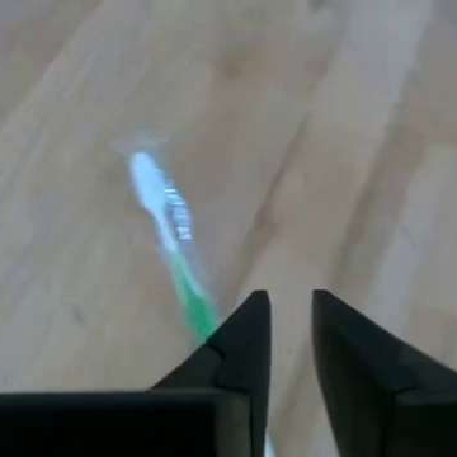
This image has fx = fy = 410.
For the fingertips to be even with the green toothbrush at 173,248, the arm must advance 96 mm.
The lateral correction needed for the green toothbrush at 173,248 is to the left.
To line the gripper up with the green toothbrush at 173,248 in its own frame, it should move 49 mm left and 23 mm down.
